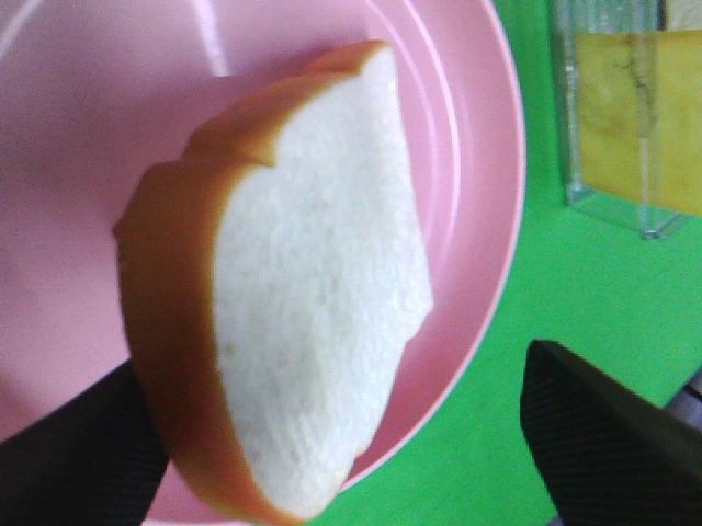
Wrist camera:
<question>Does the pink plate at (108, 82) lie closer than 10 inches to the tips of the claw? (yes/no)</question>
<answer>Yes</answer>
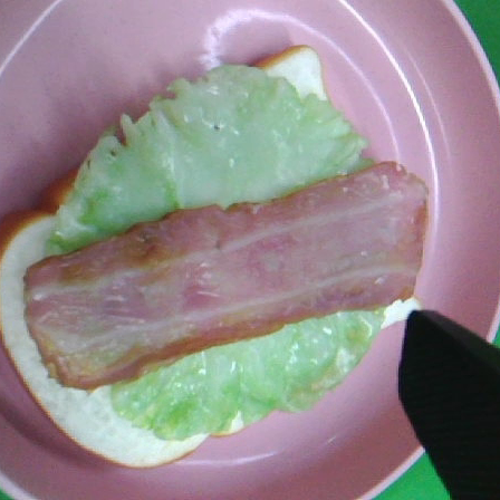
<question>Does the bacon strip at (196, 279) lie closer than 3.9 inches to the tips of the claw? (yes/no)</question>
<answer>Yes</answer>
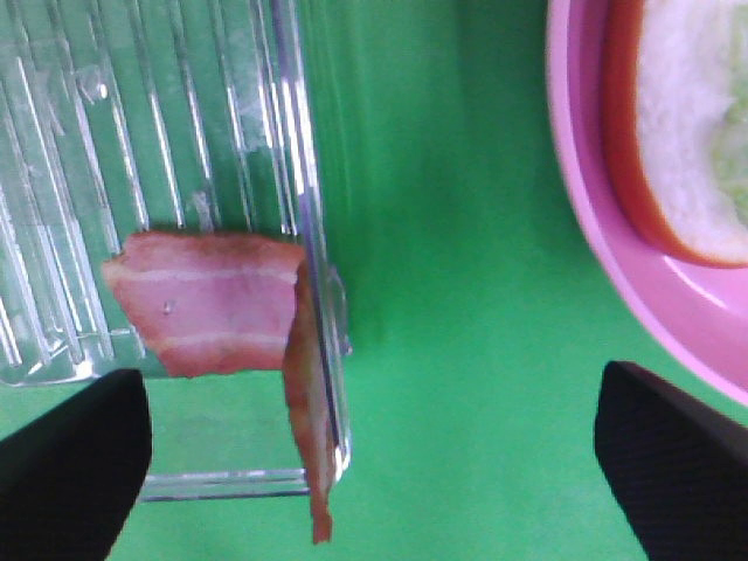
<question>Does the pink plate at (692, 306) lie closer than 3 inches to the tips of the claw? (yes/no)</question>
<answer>No</answer>
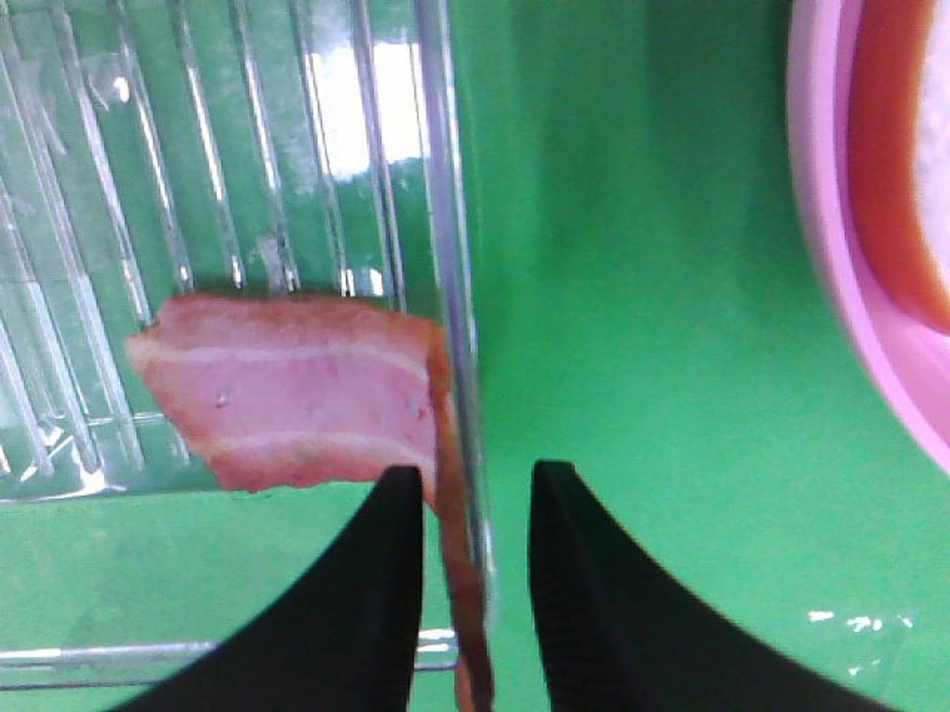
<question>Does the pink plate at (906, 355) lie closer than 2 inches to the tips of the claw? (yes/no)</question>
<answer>No</answer>
